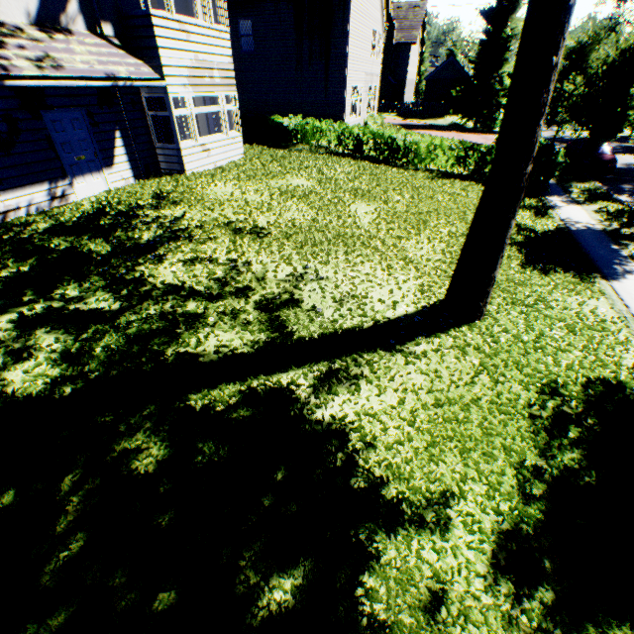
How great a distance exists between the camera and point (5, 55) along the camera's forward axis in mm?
6699

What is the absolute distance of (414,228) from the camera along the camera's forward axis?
1009 centimetres

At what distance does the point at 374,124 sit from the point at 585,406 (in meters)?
26.7

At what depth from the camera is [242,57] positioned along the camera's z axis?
20.5 metres

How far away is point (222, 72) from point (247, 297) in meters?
11.5

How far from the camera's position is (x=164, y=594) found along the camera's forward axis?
2.67m

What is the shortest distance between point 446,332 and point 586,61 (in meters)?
25.2

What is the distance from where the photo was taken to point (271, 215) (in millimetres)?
9695

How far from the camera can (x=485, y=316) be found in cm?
669

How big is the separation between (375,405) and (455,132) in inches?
1465

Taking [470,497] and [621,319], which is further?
[621,319]

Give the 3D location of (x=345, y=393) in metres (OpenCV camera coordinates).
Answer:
(0.40, 1.09, 4.52)

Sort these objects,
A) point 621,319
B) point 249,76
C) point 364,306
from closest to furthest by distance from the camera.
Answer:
point 364,306, point 621,319, point 249,76

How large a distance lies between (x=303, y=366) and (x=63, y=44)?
10.3 m

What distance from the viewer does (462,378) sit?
5.16 metres

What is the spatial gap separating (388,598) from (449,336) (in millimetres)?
4261

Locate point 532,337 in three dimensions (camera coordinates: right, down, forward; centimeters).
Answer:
(428, 40, 630)

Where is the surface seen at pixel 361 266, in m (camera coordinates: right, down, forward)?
(1.08, -1.23, 7.77)

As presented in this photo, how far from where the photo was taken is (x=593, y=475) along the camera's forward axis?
4.08m

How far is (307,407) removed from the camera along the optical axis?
432 centimetres

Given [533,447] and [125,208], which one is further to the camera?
[125,208]

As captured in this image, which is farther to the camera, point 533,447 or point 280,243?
point 280,243

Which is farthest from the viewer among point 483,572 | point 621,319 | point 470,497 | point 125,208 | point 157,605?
point 125,208
